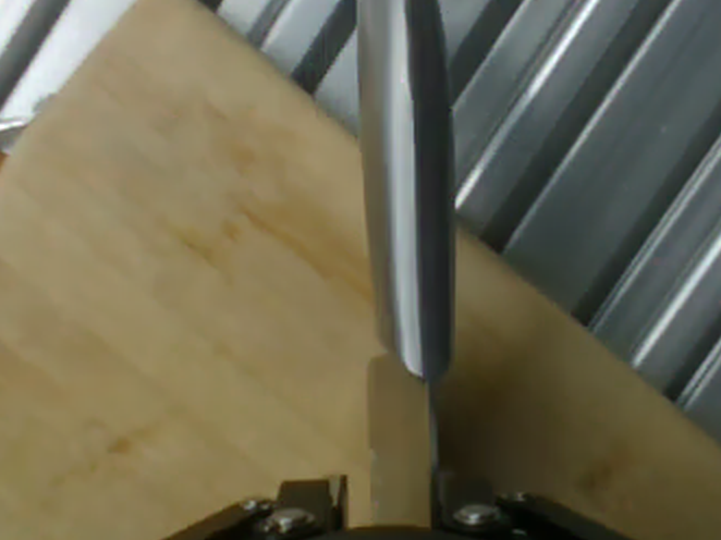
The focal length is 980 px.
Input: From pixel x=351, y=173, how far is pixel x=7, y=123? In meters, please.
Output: 0.108 m
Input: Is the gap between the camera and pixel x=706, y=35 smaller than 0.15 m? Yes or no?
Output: No
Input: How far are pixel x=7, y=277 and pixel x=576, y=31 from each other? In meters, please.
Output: 0.192 m
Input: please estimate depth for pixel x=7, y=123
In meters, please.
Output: 0.309 m
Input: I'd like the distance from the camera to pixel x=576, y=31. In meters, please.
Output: 0.306 m
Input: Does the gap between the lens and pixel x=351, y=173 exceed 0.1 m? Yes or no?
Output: Yes
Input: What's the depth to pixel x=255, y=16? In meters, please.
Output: 0.309 m
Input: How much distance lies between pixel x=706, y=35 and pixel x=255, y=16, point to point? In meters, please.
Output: 0.143 m
